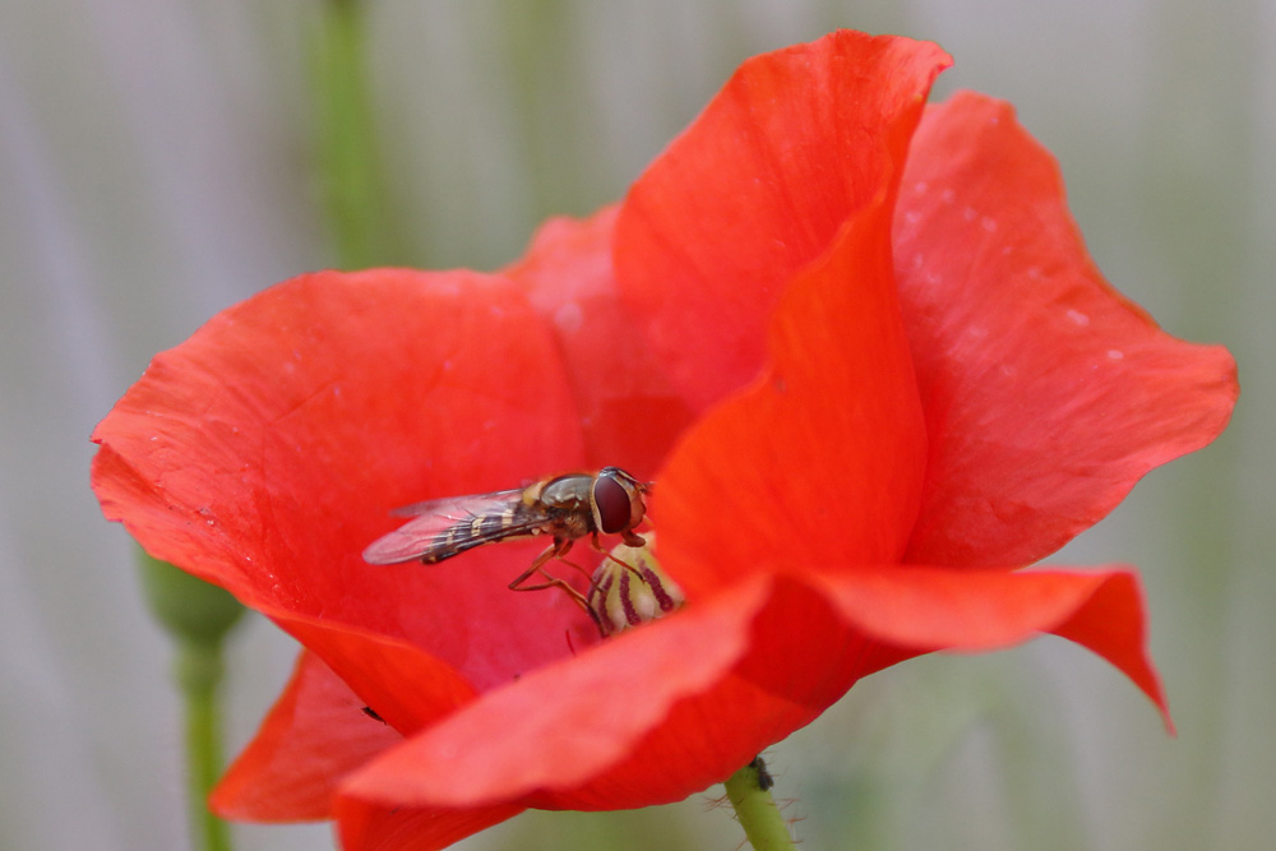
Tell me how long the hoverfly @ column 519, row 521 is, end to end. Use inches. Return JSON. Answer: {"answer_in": 0.4}
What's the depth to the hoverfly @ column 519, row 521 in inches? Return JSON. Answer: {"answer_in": 2.9}
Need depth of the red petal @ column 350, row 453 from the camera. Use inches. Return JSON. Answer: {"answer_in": 2.9}
